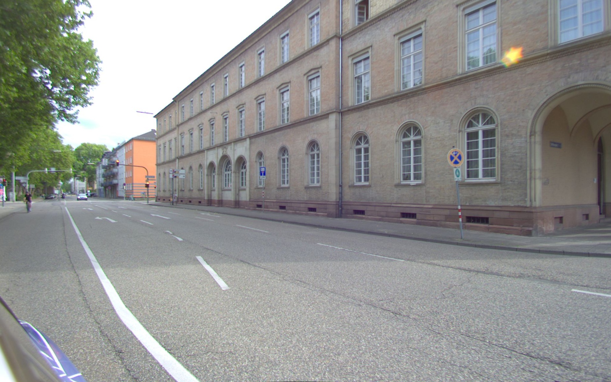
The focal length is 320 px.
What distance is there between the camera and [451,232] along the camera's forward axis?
11736mm

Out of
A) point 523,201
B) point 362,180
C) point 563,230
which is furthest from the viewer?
point 362,180

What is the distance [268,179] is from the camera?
77.5ft

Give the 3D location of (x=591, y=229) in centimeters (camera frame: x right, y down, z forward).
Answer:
(1102, 148, 1205)

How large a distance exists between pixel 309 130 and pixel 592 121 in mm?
13675

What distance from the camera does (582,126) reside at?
1328 centimetres

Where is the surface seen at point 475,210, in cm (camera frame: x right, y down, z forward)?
(667, 78, 1212)

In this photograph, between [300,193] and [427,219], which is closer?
[427,219]

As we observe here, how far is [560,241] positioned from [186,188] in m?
36.7

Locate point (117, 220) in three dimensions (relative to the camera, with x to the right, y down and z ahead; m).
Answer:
(-10.40, 1.70, 18.06)

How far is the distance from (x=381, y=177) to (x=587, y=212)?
28.2ft

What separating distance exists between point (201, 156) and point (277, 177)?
610 inches

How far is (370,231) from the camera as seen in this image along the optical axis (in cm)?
1246

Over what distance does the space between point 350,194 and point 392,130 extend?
405cm

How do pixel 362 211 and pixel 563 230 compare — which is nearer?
pixel 563 230

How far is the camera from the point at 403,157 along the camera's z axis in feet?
49.4

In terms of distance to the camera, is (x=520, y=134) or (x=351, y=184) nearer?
(x=520, y=134)

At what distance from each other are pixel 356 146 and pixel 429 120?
14.6ft

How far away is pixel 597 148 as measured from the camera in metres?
14.5

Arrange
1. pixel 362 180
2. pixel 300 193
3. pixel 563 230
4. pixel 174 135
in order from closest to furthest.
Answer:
pixel 563 230
pixel 362 180
pixel 300 193
pixel 174 135

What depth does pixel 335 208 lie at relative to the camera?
17708 mm

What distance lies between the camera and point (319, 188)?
62.3 feet

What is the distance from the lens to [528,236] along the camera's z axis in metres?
10.6
